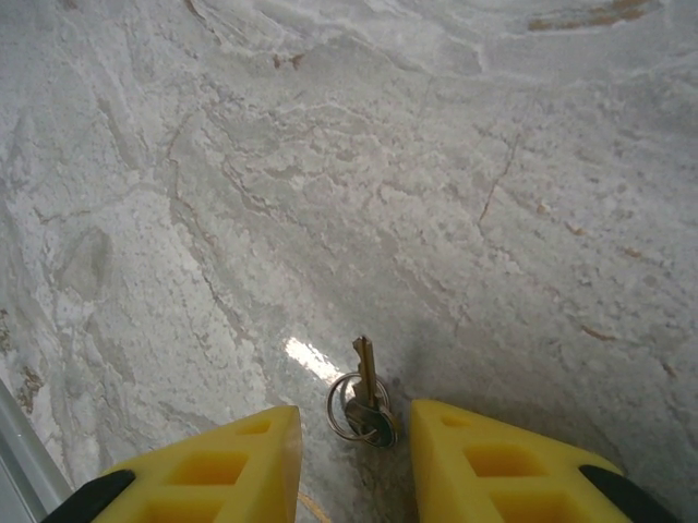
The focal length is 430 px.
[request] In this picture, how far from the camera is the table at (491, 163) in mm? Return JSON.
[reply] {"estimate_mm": 95}
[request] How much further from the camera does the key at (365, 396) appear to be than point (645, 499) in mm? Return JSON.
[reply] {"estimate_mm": 39}
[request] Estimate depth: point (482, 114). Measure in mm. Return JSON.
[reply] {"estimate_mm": 97}
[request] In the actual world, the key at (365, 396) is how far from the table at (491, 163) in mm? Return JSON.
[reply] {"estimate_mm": 59}
